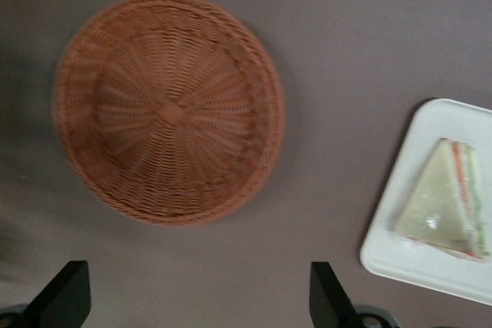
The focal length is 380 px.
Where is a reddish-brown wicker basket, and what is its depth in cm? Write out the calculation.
Pixel: (168, 105)
Endpoints: (54, 109), (283, 109)
Apparent span = 283 - 54 = 229 px
Actual span ≈ 28.9 cm
Depth = focal length × actual span / apparent span = 380 × 28.9 / 229 = 48.0 cm
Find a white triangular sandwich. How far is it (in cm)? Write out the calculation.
Pixel: (440, 216)
Endpoints: (438, 248), (474, 153)
Apparent span = √((474 - 438)² + (248 - 153)²) = 102 px
Actual span ≈ 13.3 cm
Depth = focal length × actual span / apparent span = 380 × 13.3 / 102 = 49.5 cm
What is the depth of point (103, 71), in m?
0.501
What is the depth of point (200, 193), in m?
0.519
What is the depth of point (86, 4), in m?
0.490
